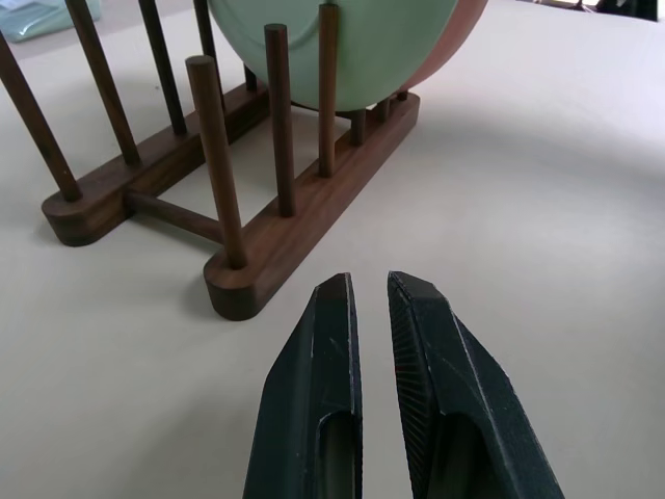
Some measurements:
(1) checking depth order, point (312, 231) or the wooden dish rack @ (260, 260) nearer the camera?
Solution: the wooden dish rack @ (260, 260)
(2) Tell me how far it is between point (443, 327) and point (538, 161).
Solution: 21.7 centimeters
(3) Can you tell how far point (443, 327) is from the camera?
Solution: 7.1 centimeters
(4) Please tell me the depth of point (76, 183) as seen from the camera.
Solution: 19.2 centimeters
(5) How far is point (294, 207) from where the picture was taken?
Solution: 18.3 centimeters
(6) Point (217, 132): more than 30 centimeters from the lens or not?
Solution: no
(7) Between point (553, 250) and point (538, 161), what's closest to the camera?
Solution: point (553, 250)
